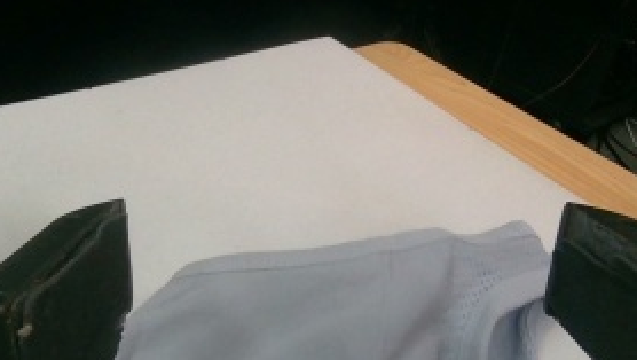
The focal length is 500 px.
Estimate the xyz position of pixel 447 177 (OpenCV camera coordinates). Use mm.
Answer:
(91, -1, 361)

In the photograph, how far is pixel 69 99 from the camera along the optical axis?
1.310 ft

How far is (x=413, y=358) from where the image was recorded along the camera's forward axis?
194mm

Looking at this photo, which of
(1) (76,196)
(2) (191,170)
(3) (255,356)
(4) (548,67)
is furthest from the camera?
(4) (548,67)

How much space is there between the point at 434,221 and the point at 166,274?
168 millimetres

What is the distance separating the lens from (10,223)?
286 millimetres

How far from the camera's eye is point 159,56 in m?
0.817

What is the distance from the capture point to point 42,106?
0.389 metres

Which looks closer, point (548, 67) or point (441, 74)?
point (441, 74)

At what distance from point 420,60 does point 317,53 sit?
12.5 cm

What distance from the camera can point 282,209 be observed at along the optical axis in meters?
0.318

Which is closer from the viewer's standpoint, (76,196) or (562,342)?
(562,342)

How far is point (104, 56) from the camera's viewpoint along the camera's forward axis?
2.465ft

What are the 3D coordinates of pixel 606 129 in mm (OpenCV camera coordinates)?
(932, -163, 1682)

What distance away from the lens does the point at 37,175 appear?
1.058 ft

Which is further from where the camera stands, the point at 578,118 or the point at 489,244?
the point at 578,118

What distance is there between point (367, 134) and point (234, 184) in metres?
0.120

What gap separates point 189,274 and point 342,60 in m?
0.328

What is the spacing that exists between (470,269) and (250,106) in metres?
0.243

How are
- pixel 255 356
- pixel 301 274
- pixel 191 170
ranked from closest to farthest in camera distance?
pixel 255 356, pixel 301 274, pixel 191 170

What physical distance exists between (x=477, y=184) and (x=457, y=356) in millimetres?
177

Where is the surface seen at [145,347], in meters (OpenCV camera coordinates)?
(-0.070, 0.067, 0.193)

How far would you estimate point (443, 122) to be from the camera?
16.48 inches
